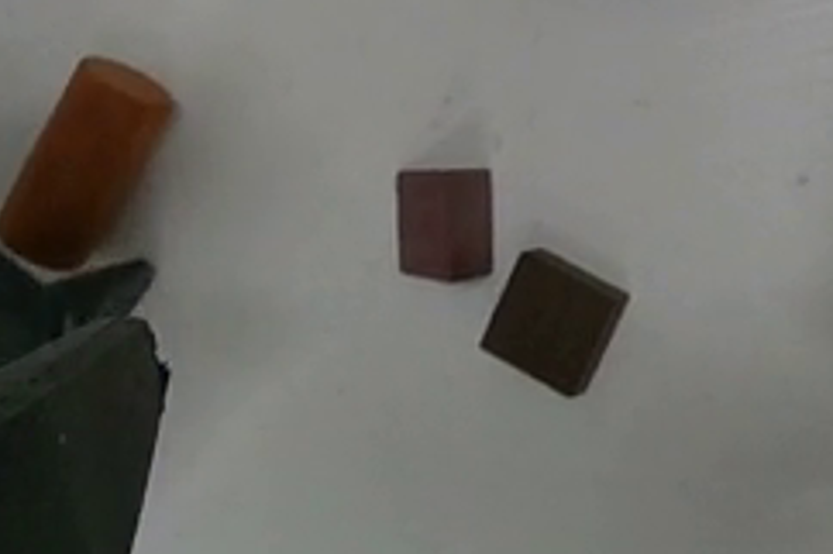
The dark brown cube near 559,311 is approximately 1.2 in in width.
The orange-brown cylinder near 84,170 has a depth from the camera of 15.1 in.
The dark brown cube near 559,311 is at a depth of 14.1 in.
